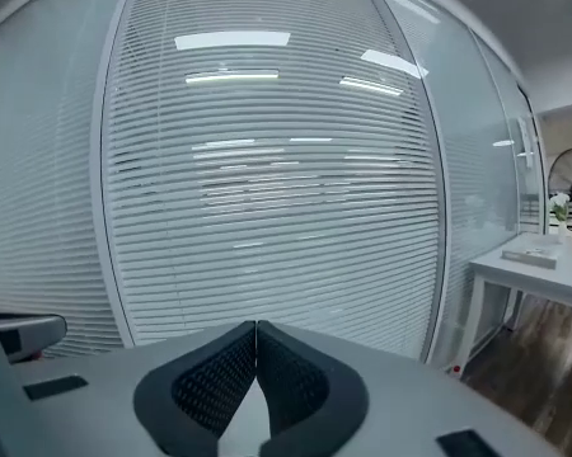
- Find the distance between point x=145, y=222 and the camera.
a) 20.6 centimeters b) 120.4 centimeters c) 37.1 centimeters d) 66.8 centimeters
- c
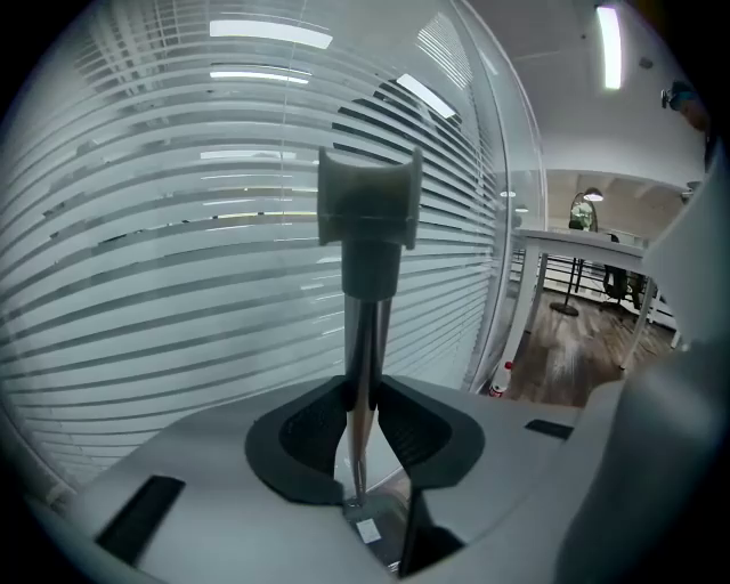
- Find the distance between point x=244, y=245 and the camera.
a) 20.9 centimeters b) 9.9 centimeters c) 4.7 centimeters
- b
